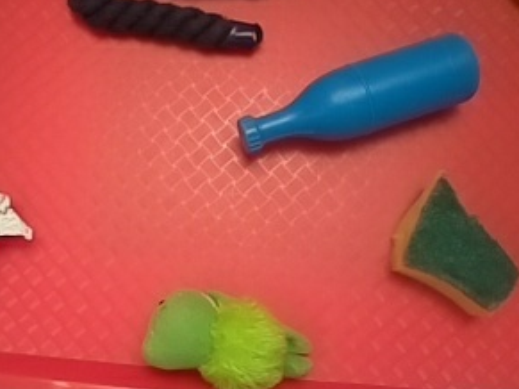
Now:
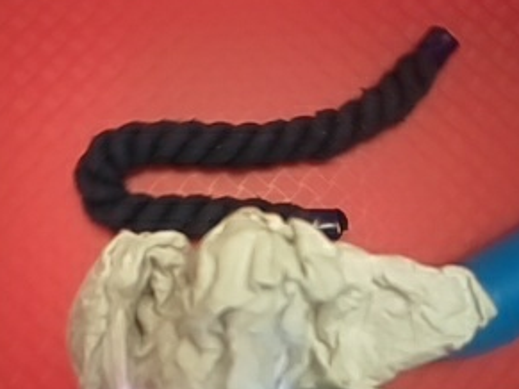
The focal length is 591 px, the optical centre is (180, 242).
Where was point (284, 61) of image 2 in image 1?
out of view
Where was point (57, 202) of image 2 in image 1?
[51, 2]
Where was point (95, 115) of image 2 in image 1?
out of view
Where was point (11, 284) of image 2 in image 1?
[7, 56]
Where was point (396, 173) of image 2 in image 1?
[310, 12]
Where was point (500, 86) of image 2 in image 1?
out of view
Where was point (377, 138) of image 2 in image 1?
out of view
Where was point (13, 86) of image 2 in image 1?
out of view
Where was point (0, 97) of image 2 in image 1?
out of view
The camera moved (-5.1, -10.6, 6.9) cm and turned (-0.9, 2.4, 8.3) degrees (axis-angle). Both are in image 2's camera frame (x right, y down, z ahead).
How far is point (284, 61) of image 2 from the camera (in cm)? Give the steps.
Match in image 1: out of view, so can't triangulate
Estimated depth ≈ 24.4 cm
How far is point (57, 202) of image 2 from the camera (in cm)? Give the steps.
Match in image 1: (51, 2)
Lens distortion: small
Without the rotation = (51, 2) rotated by (0.9, -2.4, -8.3) degrees = (-11, 12)
Shift in y = 12 − 202 = -190 px
Pixels from centre = 12 − 242 = -230 px
Depth = (focal length × move down − pixels from centre × move ahead) / shift = (591 × (-10.6) − (-230) × 6.9) / (-190) = (-6264.6 − (-1587)) / (-190) = -4677.6 / (-190) = 24.6 cm
